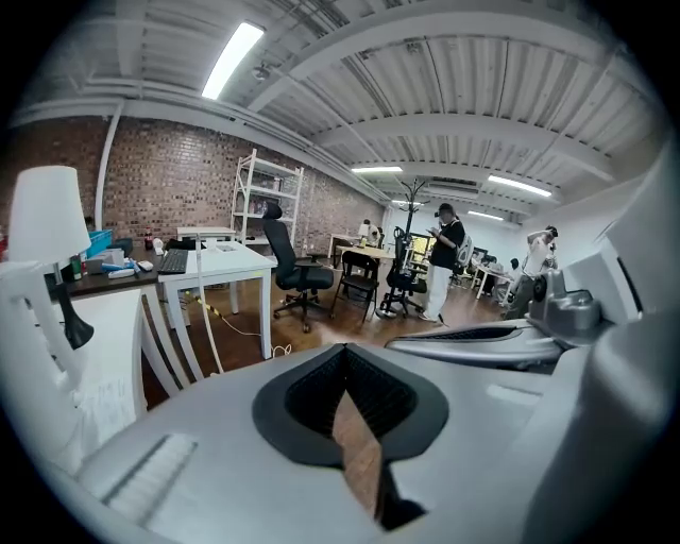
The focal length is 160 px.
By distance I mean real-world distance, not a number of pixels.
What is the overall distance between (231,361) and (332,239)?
4.224m

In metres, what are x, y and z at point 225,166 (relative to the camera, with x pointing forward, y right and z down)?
(2.063, -1.917, -1.689)

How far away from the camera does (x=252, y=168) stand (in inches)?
76.53

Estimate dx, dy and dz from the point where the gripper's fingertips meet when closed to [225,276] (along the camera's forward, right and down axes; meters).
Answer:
(0.593, -0.585, -0.005)

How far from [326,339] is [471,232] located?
6.258 m

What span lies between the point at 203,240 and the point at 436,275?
323.2 cm

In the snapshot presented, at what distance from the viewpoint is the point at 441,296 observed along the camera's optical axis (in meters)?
1.931

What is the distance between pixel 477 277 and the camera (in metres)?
4.246

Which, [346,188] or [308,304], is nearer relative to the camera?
[308,304]

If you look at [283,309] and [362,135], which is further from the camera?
[362,135]

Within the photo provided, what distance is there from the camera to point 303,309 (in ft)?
5.399

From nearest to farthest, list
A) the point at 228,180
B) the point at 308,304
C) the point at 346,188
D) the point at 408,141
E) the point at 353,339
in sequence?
the point at 353,339, the point at 308,304, the point at 228,180, the point at 408,141, the point at 346,188

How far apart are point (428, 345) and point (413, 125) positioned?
301.8 centimetres

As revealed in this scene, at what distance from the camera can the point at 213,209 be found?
2.140 metres

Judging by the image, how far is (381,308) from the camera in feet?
7.027

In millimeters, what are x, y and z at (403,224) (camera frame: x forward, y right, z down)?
(5712, 2366, -1612)

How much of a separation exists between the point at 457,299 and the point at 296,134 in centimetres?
466.1

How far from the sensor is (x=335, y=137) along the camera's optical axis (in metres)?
2.648

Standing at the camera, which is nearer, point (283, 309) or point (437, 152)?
point (283, 309)

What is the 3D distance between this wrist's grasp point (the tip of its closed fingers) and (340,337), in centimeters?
151.1

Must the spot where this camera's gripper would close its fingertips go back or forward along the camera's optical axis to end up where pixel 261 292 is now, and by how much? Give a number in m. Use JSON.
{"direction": "forward", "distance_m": 0.792}

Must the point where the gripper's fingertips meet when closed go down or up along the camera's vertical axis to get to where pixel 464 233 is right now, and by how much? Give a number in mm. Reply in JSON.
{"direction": "up", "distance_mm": 494}

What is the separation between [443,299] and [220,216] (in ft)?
12.135

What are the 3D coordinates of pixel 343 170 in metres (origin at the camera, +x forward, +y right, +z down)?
(3.955, 0.084, -2.632)

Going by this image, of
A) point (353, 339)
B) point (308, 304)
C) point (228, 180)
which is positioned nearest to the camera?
point (353, 339)

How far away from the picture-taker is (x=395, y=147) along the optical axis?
2955mm

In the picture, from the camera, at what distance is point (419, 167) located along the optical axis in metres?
3.296
